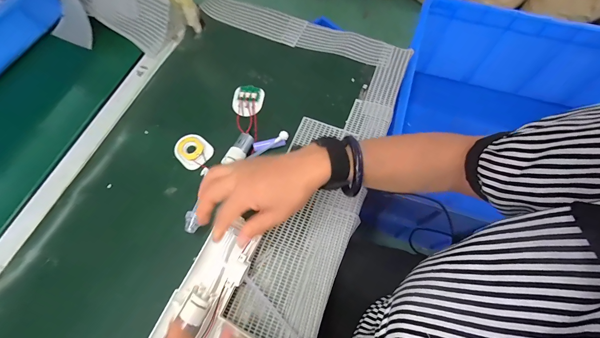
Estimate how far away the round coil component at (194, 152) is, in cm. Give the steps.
Edges: (178, 139), (204, 165)
True span: about 5.7 cm
Apparent span = sqrt((204 - 178)^2 + (165 - 139)^2) = 37 px
Focal length: about 290 px
Depth = focal length * true span / apparent span = 290 * 5.7 / 37 = 44.7 cm
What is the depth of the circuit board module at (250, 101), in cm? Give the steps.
Edges: (232, 101), (263, 101)
True span: about 5.3 cm
Apparent span = 263 - 232 = 31 px
Depth = focal length * true span / apparent span = 290 * 5.3 / 31 = 49.6 cm
